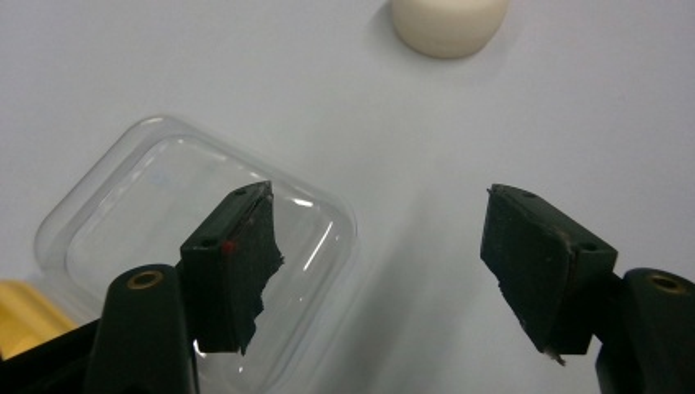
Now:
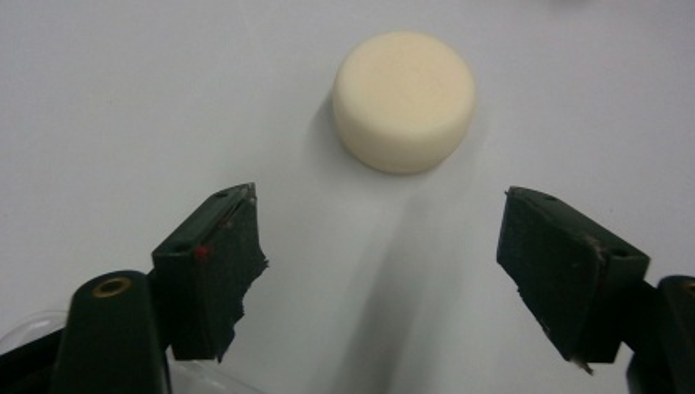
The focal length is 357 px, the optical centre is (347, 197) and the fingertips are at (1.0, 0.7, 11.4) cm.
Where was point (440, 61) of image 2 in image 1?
out of view
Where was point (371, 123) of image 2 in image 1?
out of view
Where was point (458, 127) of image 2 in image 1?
[497, 4]
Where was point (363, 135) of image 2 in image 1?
[416, 8]
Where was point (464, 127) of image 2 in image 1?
[503, 7]
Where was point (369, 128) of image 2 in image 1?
[423, 0]
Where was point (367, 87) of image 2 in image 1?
out of view
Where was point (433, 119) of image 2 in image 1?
out of view
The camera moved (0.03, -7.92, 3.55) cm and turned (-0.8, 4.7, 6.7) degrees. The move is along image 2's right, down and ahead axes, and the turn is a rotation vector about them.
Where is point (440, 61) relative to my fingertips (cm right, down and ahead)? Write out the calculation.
Match in image 1: out of view, so can't triangulate
Estimated depth ≈ 16.2 cm
Right of the camera = (x − centre x) × depth ÷ focal length = (440 − 347) × 16.2 ÷ 357 = 4.2 cm
Down from the camera = (y − centre y) × depth ÷ focal length = (61 − 197) × 16.2 ÷ 357 = -6.2 cm
Offset = (right, down, depth) − fingertips = (4.2, -6.2, 16.2) − (1.0, 0.7, 11.4) = (3.2, -6.9, 4.8) cm
Between the fingers? no
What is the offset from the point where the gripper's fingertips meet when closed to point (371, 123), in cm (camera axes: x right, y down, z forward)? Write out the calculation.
Match in image 1: out of view, so can't triangulate
Estimated depth ≈ 15.1 cm
Right of the camera = (x − centre x) × depth ÷ focal length = (371 − 347) × 15.1 ÷ 357 = 1.0 cm
Down from the camera = (y − centre y) × depth ÷ focal length = (123 − 197) × 15.1 ÷ 357 = -3.1 cm
Offset = (right, down, depth) − fingertips = (1.0, -3.1, 15.1) − (1.0, 0.7, 11.4) = (0.0, -3.8, 3.7) cm
Between the fingers? no
